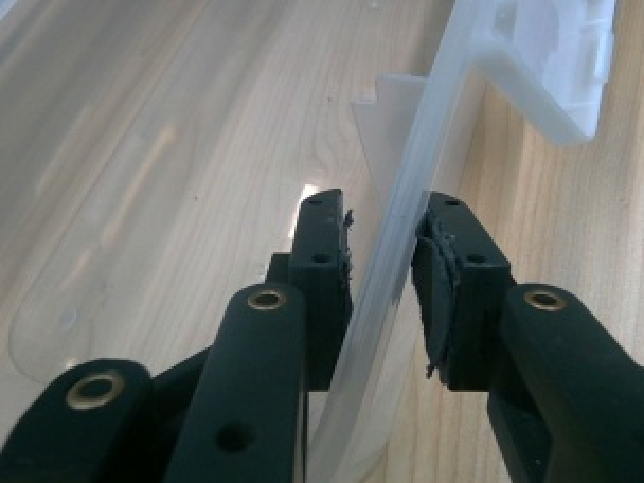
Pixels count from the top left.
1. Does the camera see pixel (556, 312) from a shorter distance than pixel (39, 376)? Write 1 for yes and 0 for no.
1
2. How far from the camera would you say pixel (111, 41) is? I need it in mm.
291 millimeters
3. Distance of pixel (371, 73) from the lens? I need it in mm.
229 millimeters
